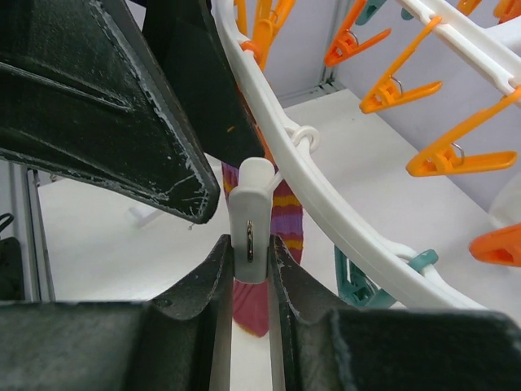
Input: Distance of the white clip seen at (250, 201) from the lens? Roughly is fine. Reply in plain English.
Output: The camera is separated from the white clip seen at (250, 201) by 111 millimeters.
Input: Length of the white clip seen at (250, 201) (longest side)? Roughly is fine. Reply in plain English.
Output: Physically, the white clip seen at (250, 201) is about 52 millimeters in length.
Input: Find the true width of the white clip seen at (250, 201). Roughly is fine. Reply in plain English.
Output: To grasp the white clip seen at (250, 201), the gripper must open about 15 millimeters.
